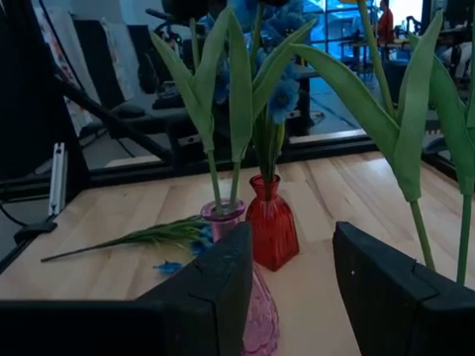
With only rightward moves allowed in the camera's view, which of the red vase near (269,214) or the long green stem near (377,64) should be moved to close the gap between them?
the red vase
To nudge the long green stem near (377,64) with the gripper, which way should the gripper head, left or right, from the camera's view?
right
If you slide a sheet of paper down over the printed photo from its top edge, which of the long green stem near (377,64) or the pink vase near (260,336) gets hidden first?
the long green stem
